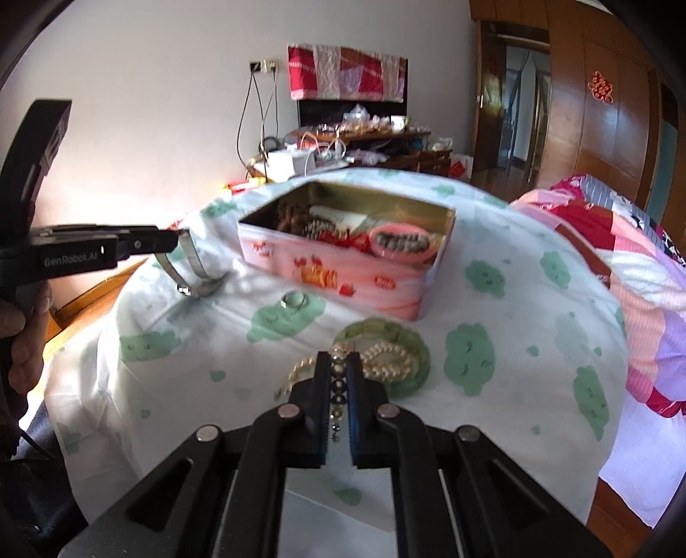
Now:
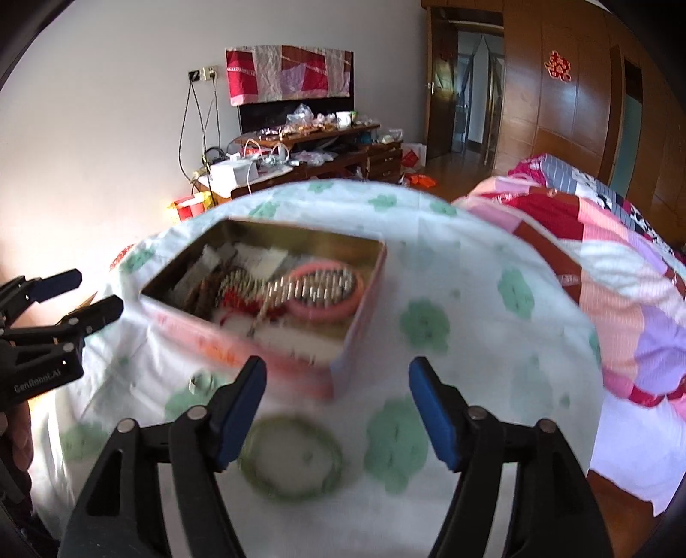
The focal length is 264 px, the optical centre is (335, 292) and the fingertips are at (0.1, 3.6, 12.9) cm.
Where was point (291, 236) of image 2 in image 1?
[372, 202]
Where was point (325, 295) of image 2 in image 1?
[405, 244]
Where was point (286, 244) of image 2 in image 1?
[365, 210]
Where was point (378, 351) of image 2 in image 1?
[450, 290]
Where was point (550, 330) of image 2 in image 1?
[583, 298]
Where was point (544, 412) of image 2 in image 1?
[582, 355]
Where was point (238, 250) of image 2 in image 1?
[320, 210]
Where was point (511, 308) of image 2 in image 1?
[552, 278]
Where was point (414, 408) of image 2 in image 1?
[482, 331]
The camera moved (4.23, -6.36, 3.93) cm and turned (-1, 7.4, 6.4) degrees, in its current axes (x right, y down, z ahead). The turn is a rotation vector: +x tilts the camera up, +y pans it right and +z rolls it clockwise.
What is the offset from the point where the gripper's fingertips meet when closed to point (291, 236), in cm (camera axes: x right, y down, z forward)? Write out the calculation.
Match in image 1: (372, 202)
Lens distortion: too large to triangulate
Depth by eye: about 28.4 cm
Right of the camera = (x - centre x) * depth / focal length = (291 - 335) * 28.4 / 264 = -4.7 cm
Down from the camera = (y - centre y) * depth / focal length = (236 - 292) * 28.4 / 264 = -6.0 cm
Offset = (right, down, depth) - fingertips = (-4.7, -6.0, 28.4) - (0.1, 3.6, 12.9) = (-4.8, -9.6, 15.5) cm
Would the fingertips close on that exact spot? no
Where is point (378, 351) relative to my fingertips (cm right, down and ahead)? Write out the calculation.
Match in image 1: (450, 290)
Lens distortion: small
Without the rotation = (450, 290) rotated by (1, -7.4, -6.4) degrees = (410, 275)
Shift in y = 275 - 351 = -76 px
Pixels from centre = 275 - 292 = -17 px
Depth = (focal length * move down - pixels from centre * move ahead) / shift = (264 * (-6.36) - (-17) * 3.93) / (-76) = (-1679.04 - (-66.81)) / (-76) = -1612.23 / (-76) = 21.2 cm
Right of the camera: about 3.6 cm
Down from the camera: about 4.9 cm
Offset = (right, down, depth) - fingertips = (3.6, 4.9, 21.2) - (0.1, 3.6, 12.9) = (3.5, 1.3, 8.3) cm
Would the fingertips close on that exact spot? no
